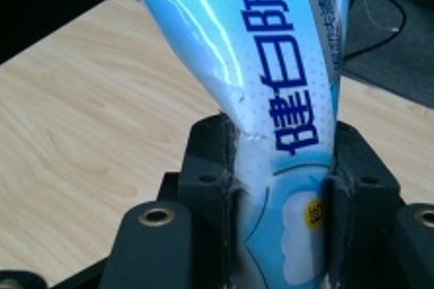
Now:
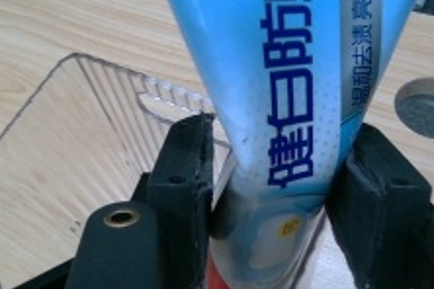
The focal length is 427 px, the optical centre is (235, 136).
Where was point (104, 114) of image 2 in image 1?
hidden
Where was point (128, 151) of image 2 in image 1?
hidden
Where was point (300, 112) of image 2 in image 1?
moved
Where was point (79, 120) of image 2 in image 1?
hidden
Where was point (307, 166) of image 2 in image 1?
moved
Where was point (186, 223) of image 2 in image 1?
on the gripper
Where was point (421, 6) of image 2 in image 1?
out of view
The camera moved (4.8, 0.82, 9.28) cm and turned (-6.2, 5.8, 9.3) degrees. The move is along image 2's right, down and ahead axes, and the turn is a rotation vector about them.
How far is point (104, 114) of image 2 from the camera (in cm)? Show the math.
Match in image 1: hidden, so can't triangulate
Depth by eye ~ 18.0 cm
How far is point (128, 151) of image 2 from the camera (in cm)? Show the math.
Match in image 1: hidden, so can't triangulate
Depth by eye ~ 19.8 cm
